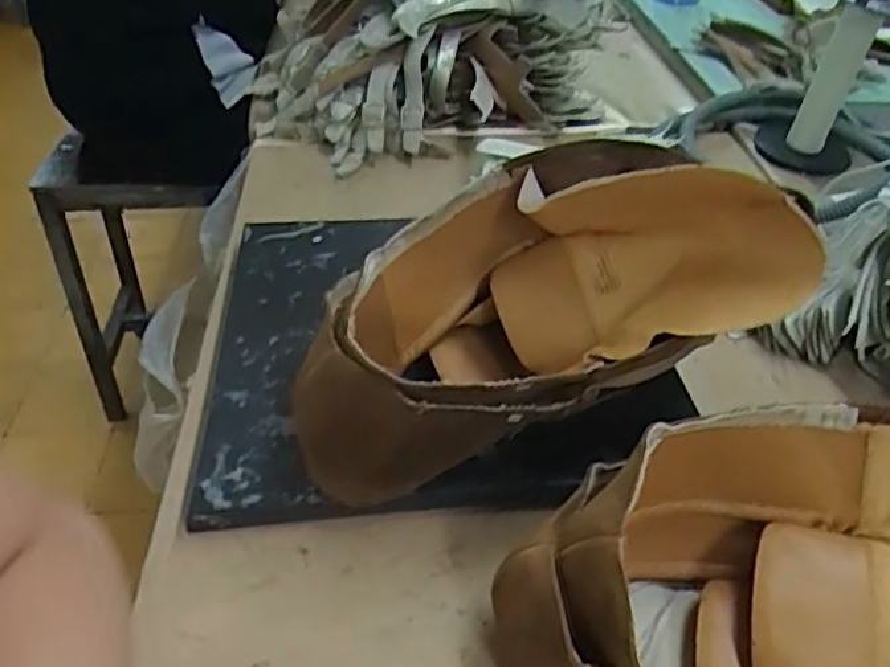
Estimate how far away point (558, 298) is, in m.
0.376
